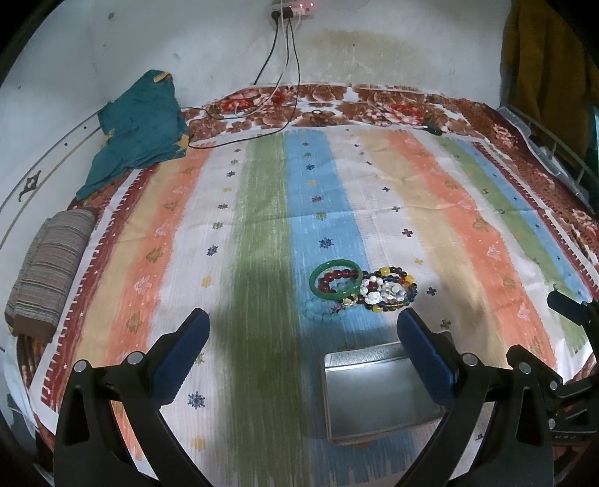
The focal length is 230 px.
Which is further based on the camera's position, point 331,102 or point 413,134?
point 331,102

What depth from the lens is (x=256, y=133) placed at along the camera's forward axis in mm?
666

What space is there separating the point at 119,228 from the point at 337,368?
550 millimetres

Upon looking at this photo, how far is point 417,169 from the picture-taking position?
0.507 m

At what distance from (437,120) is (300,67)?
0.611 m

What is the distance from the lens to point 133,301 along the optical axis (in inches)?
11.91

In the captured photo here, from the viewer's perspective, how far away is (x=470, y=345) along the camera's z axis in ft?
0.769

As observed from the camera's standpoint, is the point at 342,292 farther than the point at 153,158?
No

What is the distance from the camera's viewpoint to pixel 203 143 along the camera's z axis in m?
0.653

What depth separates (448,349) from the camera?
7.0 centimetres

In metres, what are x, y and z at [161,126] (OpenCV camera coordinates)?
(-0.513, -0.435, 0.629)

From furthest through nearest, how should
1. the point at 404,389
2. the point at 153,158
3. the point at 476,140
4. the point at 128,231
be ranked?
the point at 476,140 → the point at 153,158 → the point at 128,231 → the point at 404,389

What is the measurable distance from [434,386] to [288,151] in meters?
0.601

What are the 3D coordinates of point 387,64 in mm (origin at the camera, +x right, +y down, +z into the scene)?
(371, -810, 728)

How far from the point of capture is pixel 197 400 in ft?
0.690

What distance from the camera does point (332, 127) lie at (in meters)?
0.679

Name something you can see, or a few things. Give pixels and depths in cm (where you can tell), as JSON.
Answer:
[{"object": "bare metal tin", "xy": [374, 393], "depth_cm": 21.9}, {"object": "folded striped fabric", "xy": [52, 270]}, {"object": "green bangle", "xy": [336, 279]}, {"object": "teal cloth", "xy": [139, 131], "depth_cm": 58.4}, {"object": "pale blue bead string", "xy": [318, 311]}, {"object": "wire rack", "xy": [554, 157]}]

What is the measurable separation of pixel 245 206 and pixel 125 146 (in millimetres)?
592
